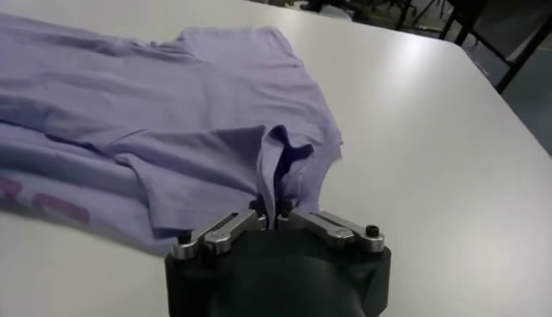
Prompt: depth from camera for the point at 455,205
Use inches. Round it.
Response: about 10 inches

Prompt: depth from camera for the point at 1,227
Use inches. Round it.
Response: about 7 inches

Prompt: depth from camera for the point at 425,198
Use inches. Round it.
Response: about 10 inches

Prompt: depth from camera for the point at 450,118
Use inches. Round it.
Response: about 13 inches

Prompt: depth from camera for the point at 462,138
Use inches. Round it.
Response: about 12 inches

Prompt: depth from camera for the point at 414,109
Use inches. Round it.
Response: about 13 inches

